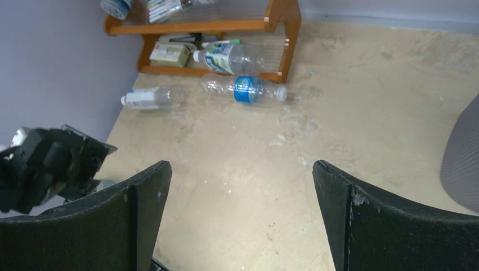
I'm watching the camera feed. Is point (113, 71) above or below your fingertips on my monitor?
Point (113, 71) appears above the fingertips in the 2D image.
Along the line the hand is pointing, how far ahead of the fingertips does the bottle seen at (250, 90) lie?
356mm more.
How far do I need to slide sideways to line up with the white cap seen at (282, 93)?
Looks like 87mm to the right.
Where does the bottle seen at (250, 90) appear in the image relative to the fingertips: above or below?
The bottle seen at (250, 90) appears above the fingertips in the image.
